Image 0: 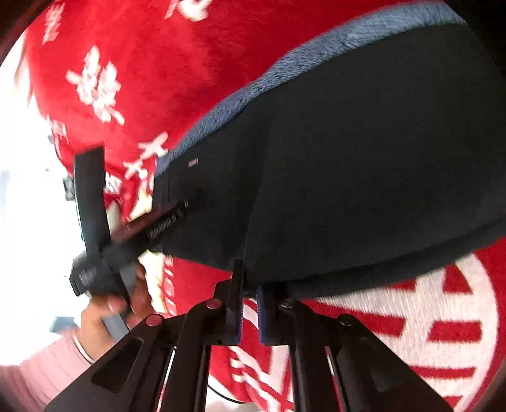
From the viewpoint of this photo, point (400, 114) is 7.4 centimetres away.
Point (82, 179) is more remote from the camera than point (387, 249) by 3.7 centimetres.
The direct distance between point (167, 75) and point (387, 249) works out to 29.6 centimetres.
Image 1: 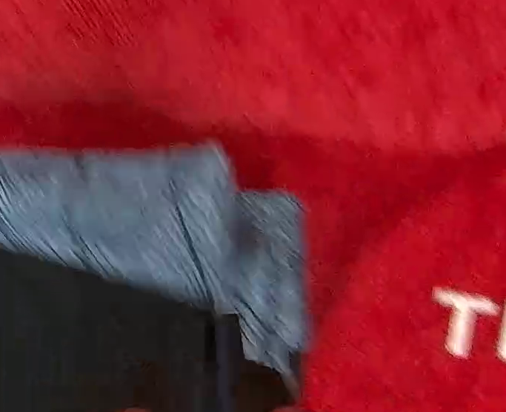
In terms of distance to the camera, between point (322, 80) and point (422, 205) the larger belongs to point (422, 205).
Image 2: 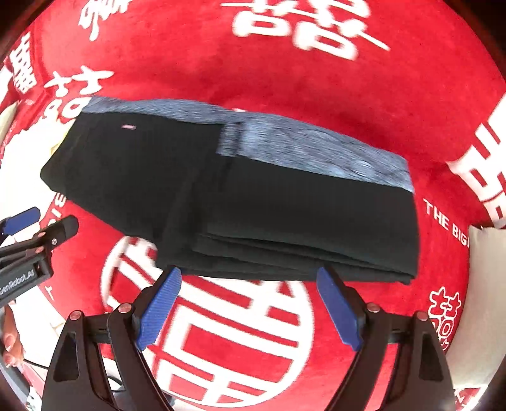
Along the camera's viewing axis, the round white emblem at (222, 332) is 18.4 centimetres out.
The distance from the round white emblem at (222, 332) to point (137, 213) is 16.7 centimetres.
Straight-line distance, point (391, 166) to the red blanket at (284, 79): 17.6 centimetres.
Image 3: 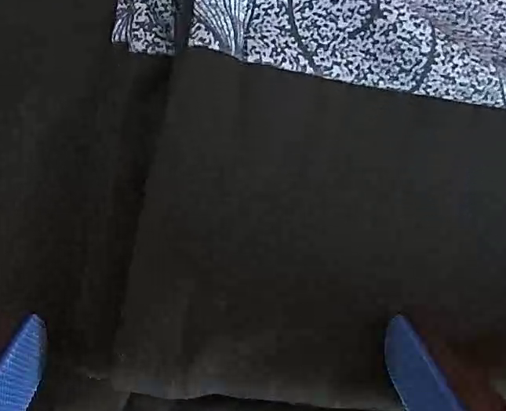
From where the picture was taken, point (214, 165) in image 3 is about 11.8 centimetres away.
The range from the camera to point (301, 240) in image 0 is 11.3 centimetres.
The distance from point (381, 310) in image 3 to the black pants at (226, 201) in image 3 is 4.6 centimetres.
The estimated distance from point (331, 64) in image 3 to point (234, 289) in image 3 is 6.4 centimetres.
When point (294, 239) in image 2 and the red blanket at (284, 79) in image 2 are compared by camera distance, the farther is the red blanket at (284, 79) in image 2.
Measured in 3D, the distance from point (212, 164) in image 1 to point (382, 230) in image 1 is 10.4 centimetres.
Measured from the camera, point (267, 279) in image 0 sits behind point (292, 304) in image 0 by 2.9 centimetres.
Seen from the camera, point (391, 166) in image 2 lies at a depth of 19.4 centimetres.
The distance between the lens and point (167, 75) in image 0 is 19.6 centimetres.
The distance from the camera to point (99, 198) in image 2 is 20.6 centimetres.
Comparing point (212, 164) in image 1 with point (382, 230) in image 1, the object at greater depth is point (382, 230) in image 1.
